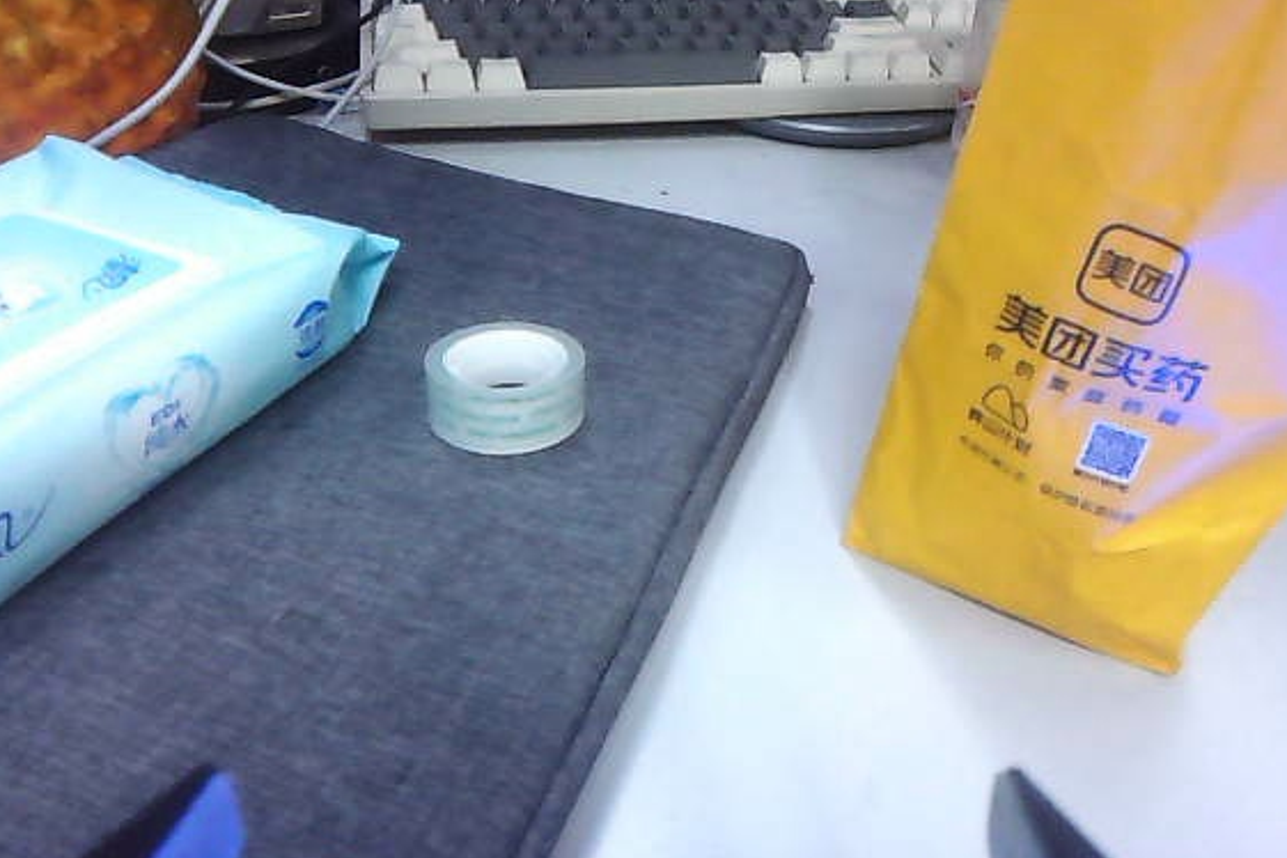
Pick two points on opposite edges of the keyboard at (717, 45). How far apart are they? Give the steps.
Actual size ≈ 31.8 cm
Edge pixels: (361, 45), (960, 45)
Apparent size = 960 − 361 = 599 px
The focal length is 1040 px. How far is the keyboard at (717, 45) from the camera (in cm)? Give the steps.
Depth = focal length × actual size ÷ apparent size = 1040 × 31.8 ÷ 599 = 55.2 cm
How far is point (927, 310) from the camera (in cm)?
26.5
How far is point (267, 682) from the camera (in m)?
0.23
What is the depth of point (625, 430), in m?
0.31
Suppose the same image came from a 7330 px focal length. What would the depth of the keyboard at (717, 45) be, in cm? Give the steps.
Depth = focal length × actual size ÷ apparent size = 7330 × 31.8 ÷ 599 = 389.1 cm
